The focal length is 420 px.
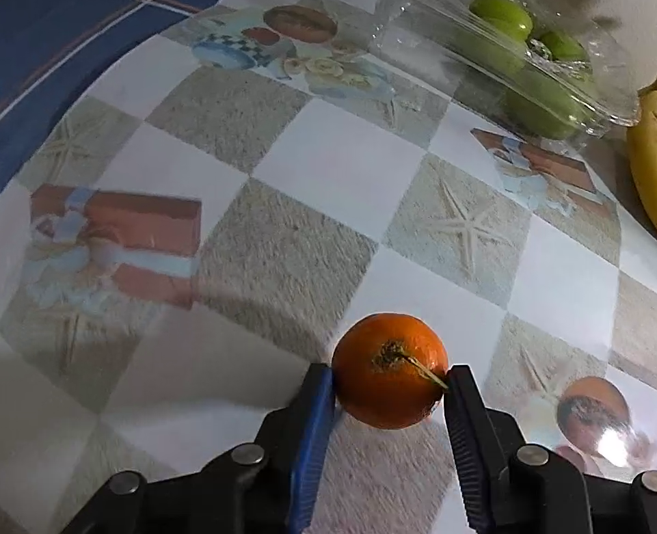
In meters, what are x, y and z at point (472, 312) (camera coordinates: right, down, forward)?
(0.063, 0.021, 0.178)

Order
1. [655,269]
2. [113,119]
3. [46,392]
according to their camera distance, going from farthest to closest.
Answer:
[655,269]
[113,119]
[46,392]

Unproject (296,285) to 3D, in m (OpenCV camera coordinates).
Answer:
(-0.013, 0.008, 0.171)

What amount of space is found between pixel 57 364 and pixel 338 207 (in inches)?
5.52

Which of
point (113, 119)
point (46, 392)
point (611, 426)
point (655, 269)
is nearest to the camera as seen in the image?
point (46, 392)

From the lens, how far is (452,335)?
6.78 inches

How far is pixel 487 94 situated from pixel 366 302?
0.170 meters

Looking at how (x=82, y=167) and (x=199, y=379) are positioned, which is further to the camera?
(x=82, y=167)

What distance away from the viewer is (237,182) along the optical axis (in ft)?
0.609

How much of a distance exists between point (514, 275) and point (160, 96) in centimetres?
20.5

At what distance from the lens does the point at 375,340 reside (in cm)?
11.9

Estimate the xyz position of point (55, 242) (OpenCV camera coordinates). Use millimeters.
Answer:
(-125, -11, 161)

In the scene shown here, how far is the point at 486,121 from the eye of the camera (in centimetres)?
23.7

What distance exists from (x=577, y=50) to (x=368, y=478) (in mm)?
311

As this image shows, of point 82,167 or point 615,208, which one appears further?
point 615,208

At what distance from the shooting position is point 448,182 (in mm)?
205

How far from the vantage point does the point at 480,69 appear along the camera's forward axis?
227mm

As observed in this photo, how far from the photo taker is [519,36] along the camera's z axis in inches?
9.92

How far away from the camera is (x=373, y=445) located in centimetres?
14.9

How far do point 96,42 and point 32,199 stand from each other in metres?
0.128

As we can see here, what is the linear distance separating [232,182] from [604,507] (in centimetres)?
18.0

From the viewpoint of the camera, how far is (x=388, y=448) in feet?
0.489

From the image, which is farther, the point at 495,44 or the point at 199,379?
the point at 495,44
